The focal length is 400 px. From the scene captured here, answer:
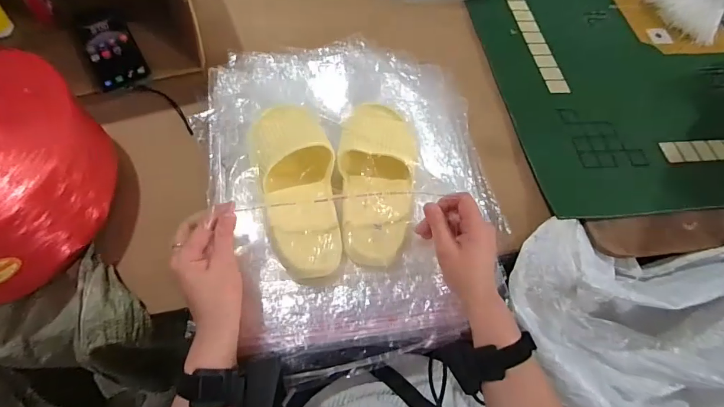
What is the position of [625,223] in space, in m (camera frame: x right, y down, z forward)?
(0.378, 0.029, 0.570)

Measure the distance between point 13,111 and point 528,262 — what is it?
0.639 metres

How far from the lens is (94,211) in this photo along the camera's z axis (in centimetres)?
50.4

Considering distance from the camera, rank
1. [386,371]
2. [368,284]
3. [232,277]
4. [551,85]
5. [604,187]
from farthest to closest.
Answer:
1. [551,85]
2. [604,187]
3. [386,371]
4. [368,284]
5. [232,277]

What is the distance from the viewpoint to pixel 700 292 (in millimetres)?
558

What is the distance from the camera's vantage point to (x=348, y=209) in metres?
0.513

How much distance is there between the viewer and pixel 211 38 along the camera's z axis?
69.5 cm

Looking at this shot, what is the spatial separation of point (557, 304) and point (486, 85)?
0.384 metres

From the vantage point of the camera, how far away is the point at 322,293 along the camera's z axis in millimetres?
470

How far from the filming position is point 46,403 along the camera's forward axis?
637 mm

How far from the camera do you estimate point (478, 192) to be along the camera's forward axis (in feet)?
1.848

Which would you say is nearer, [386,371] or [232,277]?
[232,277]

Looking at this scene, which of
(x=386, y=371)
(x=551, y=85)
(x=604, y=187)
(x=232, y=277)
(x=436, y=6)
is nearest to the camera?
(x=232, y=277)

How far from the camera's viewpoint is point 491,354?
0.442 meters

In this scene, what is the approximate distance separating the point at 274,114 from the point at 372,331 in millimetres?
327

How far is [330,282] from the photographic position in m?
0.476

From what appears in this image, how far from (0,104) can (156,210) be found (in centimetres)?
27.2

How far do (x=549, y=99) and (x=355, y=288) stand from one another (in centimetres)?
48.0

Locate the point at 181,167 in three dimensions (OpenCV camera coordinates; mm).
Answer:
(-323, -64, 707)

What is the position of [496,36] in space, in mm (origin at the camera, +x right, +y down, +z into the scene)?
(262, -326, 773)

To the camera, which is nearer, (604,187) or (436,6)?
(604,187)

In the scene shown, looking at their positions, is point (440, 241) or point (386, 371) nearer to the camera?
point (440, 241)

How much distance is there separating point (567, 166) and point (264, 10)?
0.607 metres
